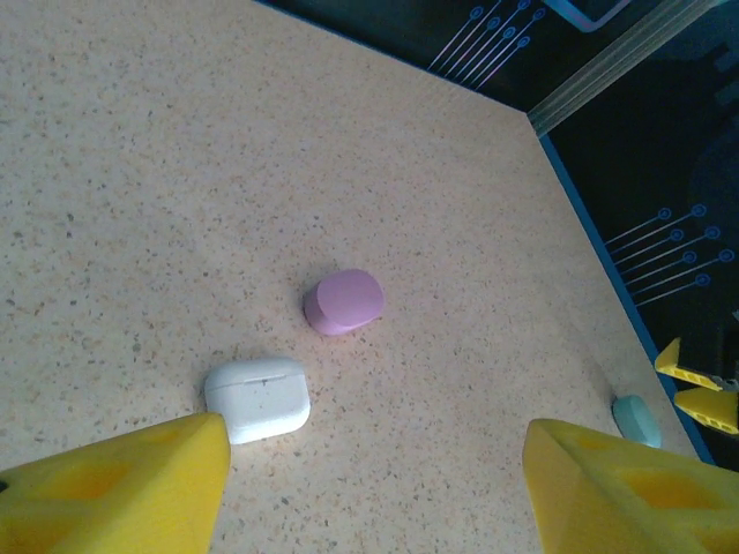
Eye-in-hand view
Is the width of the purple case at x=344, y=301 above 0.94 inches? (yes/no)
Yes
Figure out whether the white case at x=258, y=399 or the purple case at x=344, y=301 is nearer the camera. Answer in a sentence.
Of the purple case at x=344, y=301 and the white case at x=258, y=399, nearest the camera position is the white case.
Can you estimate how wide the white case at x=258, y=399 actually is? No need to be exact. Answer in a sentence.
The white case at x=258, y=399 is roughly 6 centimetres across.
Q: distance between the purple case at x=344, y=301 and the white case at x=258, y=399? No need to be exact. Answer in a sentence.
The real-world distance between the purple case at x=344, y=301 and the white case at x=258, y=399 is approximately 9 centimetres.
